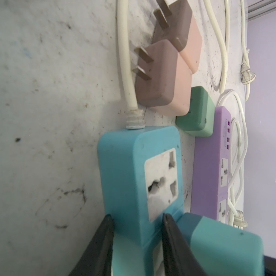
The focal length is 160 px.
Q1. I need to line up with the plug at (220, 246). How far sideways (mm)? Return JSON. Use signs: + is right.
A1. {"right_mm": 44}

